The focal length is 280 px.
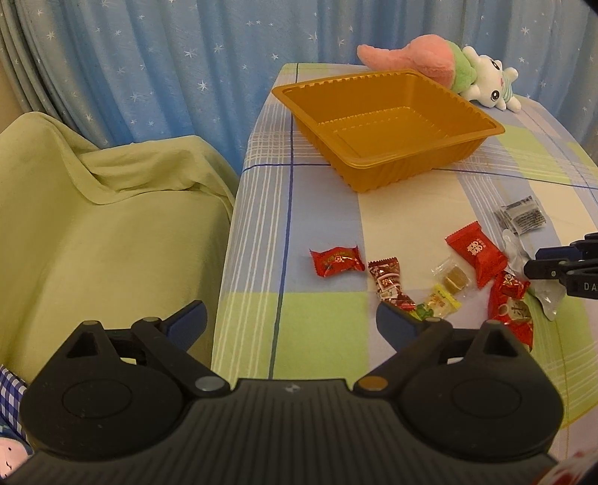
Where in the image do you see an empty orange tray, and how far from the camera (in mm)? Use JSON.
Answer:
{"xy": [388, 123], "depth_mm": 401}

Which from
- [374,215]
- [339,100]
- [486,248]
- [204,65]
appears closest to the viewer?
[486,248]

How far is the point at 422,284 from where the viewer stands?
0.238 m

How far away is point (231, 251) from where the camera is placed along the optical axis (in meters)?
0.282

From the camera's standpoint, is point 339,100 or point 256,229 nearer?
point 256,229

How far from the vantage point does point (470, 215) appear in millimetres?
284

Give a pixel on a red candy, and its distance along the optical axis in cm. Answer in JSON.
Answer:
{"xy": [336, 261], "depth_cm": 24.0}

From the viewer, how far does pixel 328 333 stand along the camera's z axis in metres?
0.219

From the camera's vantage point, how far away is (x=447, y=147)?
281 millimetres

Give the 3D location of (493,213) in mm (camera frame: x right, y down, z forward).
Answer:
(254, -30, 285)

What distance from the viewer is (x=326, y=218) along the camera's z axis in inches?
11.56

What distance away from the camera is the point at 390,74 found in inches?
15.34

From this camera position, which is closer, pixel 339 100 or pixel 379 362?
pixel 379 362

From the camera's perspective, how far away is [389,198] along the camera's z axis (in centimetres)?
30.7

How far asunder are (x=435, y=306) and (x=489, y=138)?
368 millimetres

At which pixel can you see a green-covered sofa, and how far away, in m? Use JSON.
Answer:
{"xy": [104, 231], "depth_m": 0.773}

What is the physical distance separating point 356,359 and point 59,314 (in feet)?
2.811

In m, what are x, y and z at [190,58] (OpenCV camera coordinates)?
(-0.290, -0.503, 0.633)

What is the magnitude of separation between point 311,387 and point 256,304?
18.4 cm

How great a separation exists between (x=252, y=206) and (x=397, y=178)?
17.2cm
